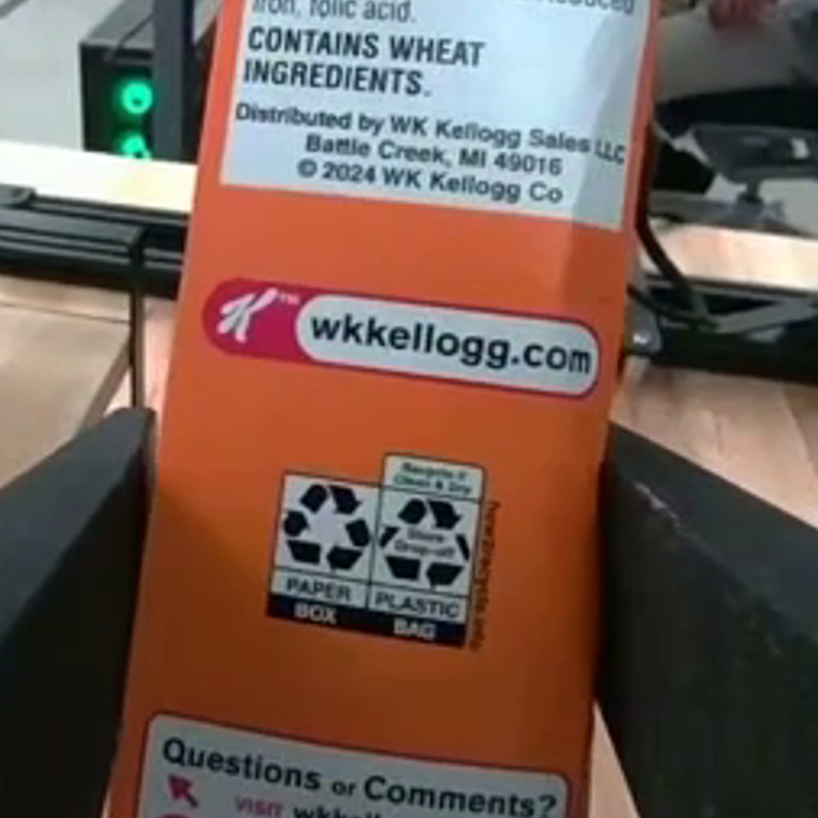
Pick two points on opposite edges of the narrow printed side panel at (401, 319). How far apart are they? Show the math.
True size ~ 3.9 cm
Edge pixels: (178, 298), (626, 341)
Size in the image = sqrt((626 - 178)**2 + (341 - 298)**2) = 450 px
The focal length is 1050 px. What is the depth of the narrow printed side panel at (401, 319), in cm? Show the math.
Distance from the camera = focal length * true size / size in the image = 1050 * 3.9 / 450 = 9.1 cm
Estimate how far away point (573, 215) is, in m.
0.09
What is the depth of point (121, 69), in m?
2.16
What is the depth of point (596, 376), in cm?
8.9
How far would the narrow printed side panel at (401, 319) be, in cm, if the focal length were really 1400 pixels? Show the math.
Distance from the camera = focal length * true size / size in the image = 1400 * 3.9 / 450 = 12.1 cm
